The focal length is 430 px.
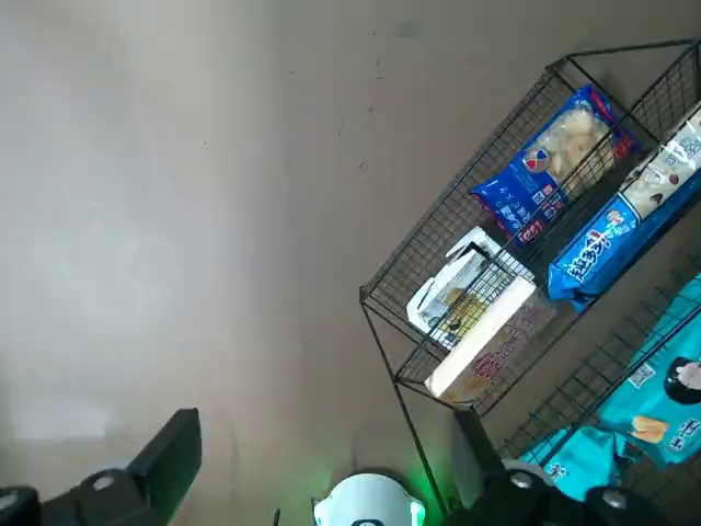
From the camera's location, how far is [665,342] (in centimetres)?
23.1

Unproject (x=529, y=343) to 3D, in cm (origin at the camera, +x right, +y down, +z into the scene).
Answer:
(19.8, 8.8, 47.0)

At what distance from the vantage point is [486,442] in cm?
11.5

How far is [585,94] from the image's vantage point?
0.523 meters

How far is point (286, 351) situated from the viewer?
66.2cm

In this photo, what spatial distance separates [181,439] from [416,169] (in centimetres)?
52.2

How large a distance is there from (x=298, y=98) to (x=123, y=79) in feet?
0.803

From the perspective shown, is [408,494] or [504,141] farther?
[408,494]

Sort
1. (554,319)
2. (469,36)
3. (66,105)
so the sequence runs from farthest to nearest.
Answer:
(66,105)
(469,36)
(554,319)

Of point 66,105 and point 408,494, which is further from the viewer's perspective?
point 408,494

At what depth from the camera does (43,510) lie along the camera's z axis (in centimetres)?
9.5

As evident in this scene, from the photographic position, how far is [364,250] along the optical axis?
0.620 m

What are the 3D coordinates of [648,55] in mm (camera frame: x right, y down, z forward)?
(386, -272, 547)

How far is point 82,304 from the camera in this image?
0.659 metres

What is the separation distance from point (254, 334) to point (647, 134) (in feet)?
1.971

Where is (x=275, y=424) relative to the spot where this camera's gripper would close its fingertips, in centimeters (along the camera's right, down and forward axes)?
(-11.7, 20.7, 53.7)

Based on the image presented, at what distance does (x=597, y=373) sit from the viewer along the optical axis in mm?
644

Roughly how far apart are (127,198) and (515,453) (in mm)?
720

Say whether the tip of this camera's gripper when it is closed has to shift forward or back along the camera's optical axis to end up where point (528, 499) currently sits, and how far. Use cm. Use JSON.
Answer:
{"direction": "back", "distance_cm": 6.6}

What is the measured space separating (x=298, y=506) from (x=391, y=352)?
0.331 metres

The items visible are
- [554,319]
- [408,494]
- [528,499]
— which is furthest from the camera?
[408,494]

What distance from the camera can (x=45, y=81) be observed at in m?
0.586

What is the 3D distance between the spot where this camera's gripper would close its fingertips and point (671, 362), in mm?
212

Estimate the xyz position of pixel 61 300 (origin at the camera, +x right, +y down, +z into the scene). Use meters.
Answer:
(-0.455, 0.056, 0.659)

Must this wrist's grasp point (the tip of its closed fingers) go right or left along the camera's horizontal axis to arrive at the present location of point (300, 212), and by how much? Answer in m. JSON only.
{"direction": "left", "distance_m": 0.065}

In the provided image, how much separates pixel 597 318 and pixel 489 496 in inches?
24.93
